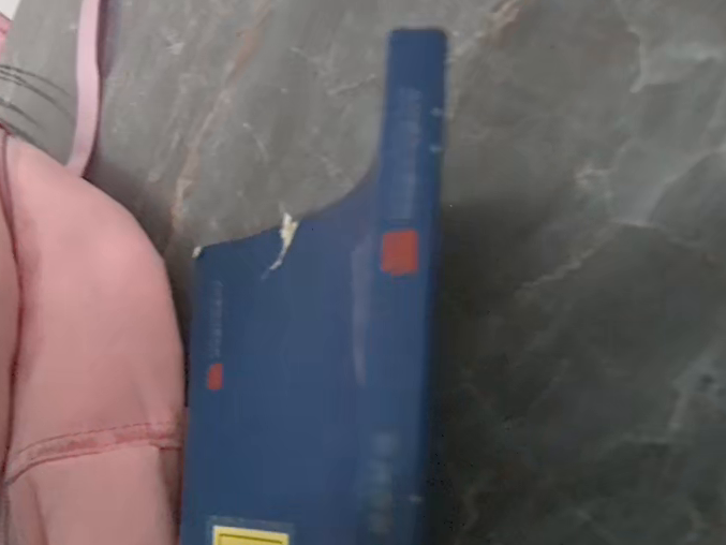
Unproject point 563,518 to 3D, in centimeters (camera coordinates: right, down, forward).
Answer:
(3.6, 4.3, 13.6)

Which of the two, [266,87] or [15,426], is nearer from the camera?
[15,426]

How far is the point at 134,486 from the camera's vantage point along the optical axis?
0.198m

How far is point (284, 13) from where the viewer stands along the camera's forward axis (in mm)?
243

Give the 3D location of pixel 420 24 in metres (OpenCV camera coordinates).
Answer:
(0.012, -0.057, 0.196)

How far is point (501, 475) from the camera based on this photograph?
0.480 ft

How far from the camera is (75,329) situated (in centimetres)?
21.6

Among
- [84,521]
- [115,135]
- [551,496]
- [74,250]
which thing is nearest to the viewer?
[551,496]

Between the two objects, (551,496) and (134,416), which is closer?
(551,496)

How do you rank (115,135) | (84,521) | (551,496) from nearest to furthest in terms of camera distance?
(551,496)
(84,521)
(115,135)

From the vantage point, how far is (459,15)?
187 mm

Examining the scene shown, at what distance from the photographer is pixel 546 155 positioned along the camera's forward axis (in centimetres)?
16.0

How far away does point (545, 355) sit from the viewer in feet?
0.483

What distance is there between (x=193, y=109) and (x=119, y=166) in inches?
2.47

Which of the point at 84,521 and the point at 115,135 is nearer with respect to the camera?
the point at 84,521

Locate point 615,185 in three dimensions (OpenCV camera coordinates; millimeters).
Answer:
(45, -14, 147)

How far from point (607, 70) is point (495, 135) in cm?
2.5

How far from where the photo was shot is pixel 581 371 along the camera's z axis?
0.141 m

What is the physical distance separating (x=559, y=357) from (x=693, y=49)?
0.054 meters

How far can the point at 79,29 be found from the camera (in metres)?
0.384

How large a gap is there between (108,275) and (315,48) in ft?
0.303

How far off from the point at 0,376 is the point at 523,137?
15.5 cm

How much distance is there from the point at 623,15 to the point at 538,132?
2.3 centimetres
